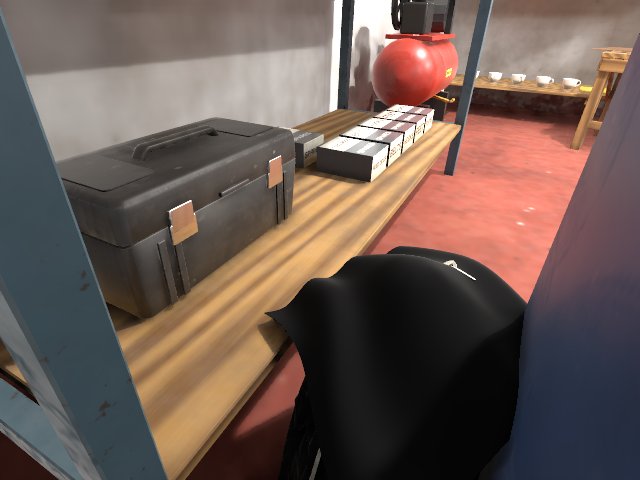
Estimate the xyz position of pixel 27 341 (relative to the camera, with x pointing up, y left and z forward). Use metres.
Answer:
(-0.049, 0.142, 0.179)

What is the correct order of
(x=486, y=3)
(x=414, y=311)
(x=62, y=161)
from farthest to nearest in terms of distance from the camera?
(x=486, y=3) > (x=62, y=161) > (x=414, y=311)

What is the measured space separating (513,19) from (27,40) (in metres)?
3.15

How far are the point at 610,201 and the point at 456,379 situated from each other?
199 mm

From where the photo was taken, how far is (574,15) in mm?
2592

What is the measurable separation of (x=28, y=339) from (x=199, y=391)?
26.5cm

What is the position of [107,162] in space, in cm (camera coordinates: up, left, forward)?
(10.9, 29.8, 51.6)

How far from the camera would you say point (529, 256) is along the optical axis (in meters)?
1.08

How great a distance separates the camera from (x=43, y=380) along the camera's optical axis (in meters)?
0.20

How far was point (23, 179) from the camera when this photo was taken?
0.16 meters

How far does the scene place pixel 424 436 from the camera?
1.118 ft

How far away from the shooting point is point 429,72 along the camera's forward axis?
65.67 inches

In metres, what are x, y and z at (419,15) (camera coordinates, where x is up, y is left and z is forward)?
(1.032, -0.457, 1.693)

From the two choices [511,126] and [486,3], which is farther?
[511,126]

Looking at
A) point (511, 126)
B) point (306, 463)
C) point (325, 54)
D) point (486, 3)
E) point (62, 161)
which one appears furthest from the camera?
point (511, 126)

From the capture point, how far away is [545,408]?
25.3 cm

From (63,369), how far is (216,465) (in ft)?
1.48

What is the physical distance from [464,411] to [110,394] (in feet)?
0.96

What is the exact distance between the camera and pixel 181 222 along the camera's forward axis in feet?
1.62

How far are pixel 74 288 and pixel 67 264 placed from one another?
0.01 m

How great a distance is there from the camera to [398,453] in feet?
1.10

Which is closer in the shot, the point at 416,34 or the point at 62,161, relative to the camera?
the point at 62,161

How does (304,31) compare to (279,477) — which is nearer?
(279,477)
